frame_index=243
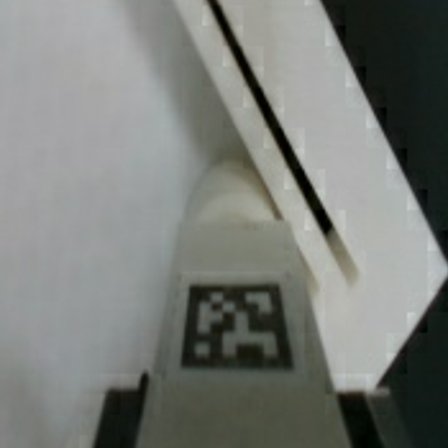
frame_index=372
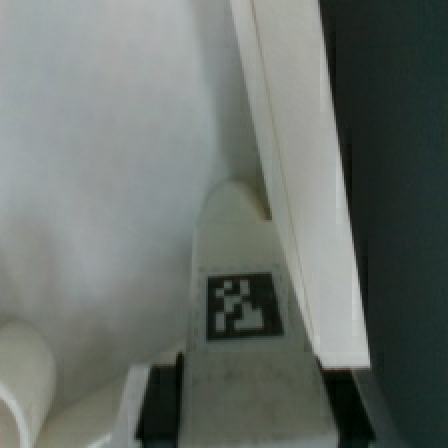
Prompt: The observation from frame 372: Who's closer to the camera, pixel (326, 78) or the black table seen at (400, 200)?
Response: pixel (326, 78)

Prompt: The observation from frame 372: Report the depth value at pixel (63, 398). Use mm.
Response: ~167 mm

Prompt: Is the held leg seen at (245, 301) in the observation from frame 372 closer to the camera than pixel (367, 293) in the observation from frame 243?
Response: yes

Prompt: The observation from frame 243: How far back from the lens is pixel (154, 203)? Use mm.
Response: ~147 mm

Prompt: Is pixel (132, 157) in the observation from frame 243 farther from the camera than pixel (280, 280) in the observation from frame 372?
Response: yes

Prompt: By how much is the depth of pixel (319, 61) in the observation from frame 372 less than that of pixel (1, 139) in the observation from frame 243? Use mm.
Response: 30 mm

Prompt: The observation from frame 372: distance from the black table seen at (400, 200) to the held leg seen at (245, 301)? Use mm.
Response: ~103 mm

